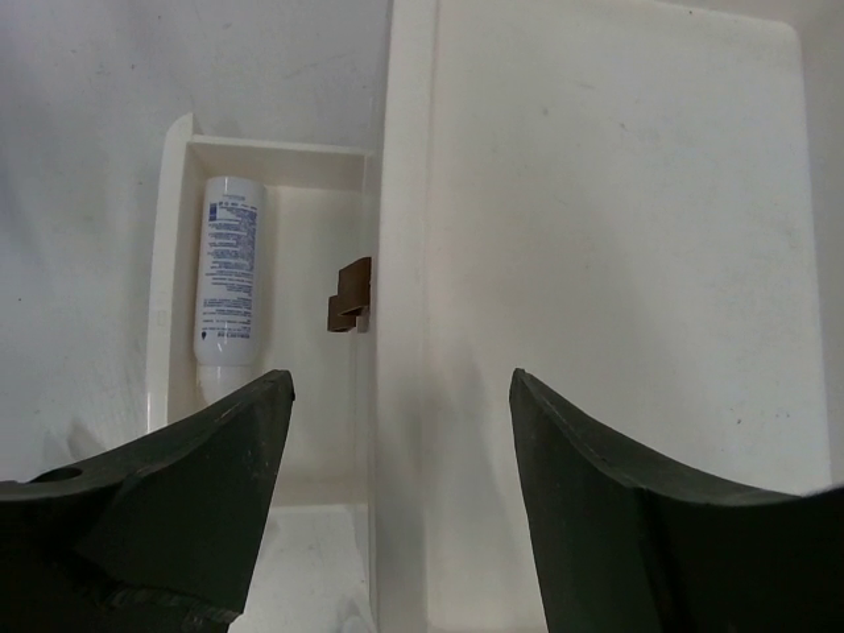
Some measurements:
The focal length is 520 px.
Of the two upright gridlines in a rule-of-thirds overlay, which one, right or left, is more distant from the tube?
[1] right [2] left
1
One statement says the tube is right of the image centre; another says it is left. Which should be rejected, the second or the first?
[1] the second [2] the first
2
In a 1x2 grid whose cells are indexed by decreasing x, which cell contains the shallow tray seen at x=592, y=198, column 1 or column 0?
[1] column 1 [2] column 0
2
